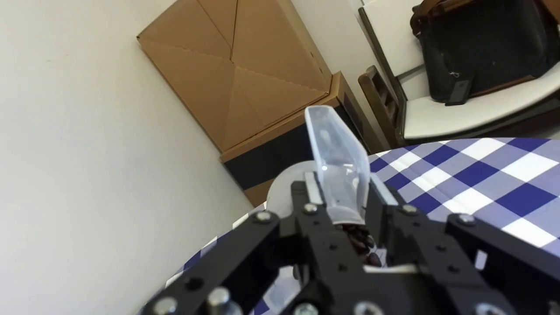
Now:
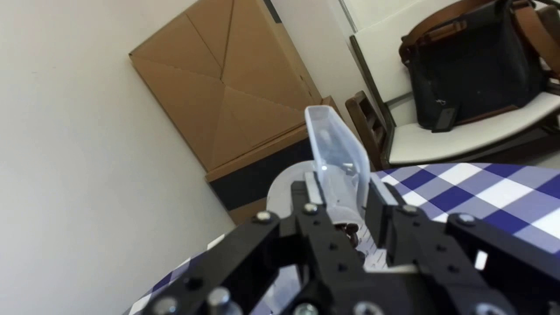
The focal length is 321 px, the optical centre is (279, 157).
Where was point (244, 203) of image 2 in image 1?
[260, 182]
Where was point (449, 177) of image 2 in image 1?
[473, 152]
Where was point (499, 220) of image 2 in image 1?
[526, 193]
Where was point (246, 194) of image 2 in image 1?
[260, 173]
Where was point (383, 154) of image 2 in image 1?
[397, 130]
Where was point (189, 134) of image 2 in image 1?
[201, 116]
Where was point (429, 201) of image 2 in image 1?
[454, 176]
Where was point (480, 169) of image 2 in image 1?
[504, 143]
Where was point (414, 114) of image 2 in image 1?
[426, 87]
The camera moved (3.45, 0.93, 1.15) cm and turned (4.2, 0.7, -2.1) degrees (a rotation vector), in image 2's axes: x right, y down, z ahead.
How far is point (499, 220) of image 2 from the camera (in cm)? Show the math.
Same point in image 1: (526, 193)
Lens distortion: small
With the camera's turn undone = (526, 193) rotated by (-4.2, -0.7, 2.1) degrees = (521, 226)
Parallax in x = 521 - 499 = 22 px
Pixels from centre = 521 - 279 = 242 px
Depth = (focal length × move right - pixels from centre × move ahead) / parallax = (321 × 3.45 - 242 × 1.15) / 22 = (1107.45 - 278.3) / 22 = 829.15 / 22 = 37.7 cm
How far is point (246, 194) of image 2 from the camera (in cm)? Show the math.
Same point in image 1: (260, 173)
Lens distortion: small
With the camera's turn undone = (260, 173) rotated by (-4.2, -0.7, 2.1) degrees = (255, 196)
Parallax in x = 255 - 246 = 9 px, too small to triangulate
Depth by eye ≈ 131.1 cm
